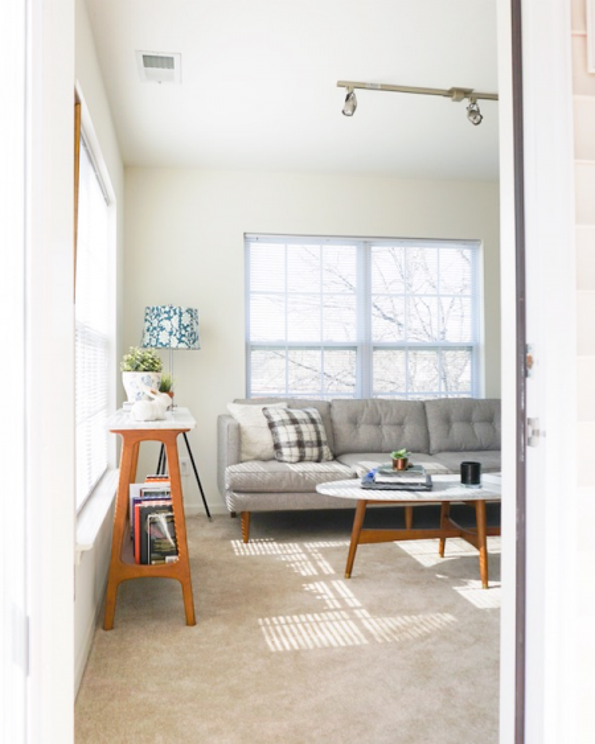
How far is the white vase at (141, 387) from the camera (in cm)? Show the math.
Edge pixels: (121, 378), (161, 378)
Actual size: about 18.8 cm
Size in pixels = 161 - 121 = 40 px
Focal length: about 650 px
Distance = focal length * actual size / size in pixels = 650 * 18.8 / 40 = 305.5 cm
